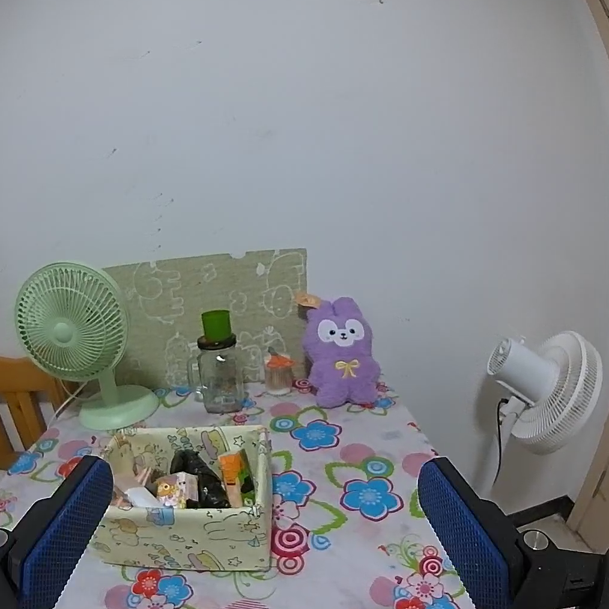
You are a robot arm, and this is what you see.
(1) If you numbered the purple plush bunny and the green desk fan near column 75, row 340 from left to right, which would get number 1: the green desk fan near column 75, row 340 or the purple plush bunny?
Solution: the green desk fan
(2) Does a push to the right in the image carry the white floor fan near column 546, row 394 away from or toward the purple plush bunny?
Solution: away from
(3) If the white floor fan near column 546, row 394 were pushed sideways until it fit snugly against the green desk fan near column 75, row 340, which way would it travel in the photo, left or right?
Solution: left
